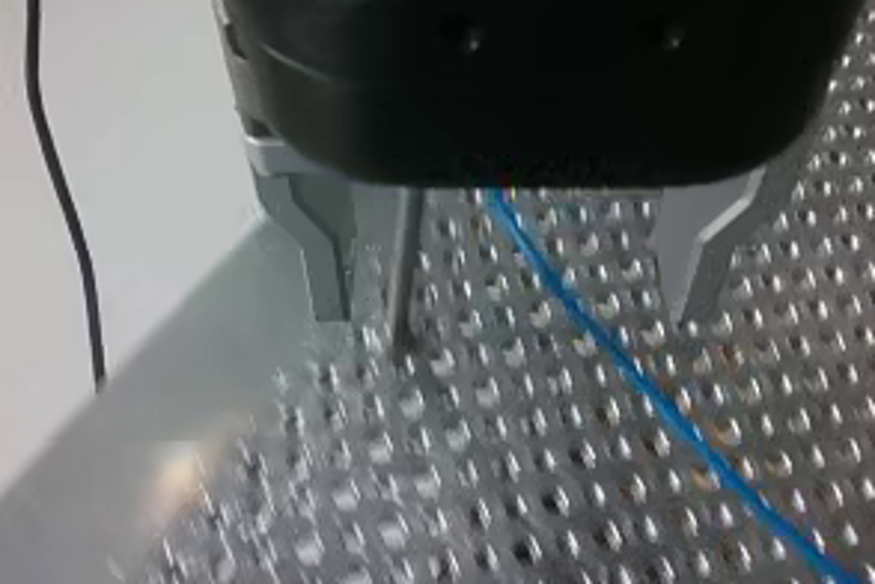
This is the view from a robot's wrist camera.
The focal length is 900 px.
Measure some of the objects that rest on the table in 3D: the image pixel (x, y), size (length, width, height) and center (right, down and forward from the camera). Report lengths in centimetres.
- thin metal rod: [412, 201], [1.0, 0.8, 9.0], [-1.1, -0.4, 30.4] cm

